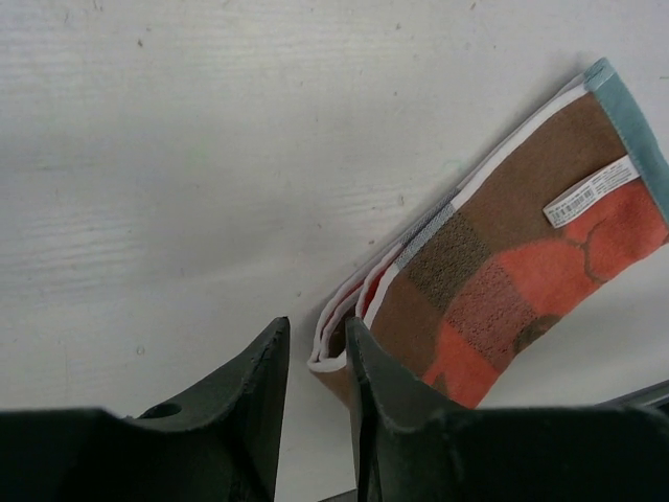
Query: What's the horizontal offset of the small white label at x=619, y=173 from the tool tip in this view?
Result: Laterally, the small white label at x=619, y=173 lies away from the gripper tips by 6.8 inches to the right.
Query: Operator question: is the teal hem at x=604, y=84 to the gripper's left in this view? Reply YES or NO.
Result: NO
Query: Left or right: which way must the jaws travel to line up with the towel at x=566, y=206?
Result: To line up with the towel at x=566, y=206, the gripper must shift right.
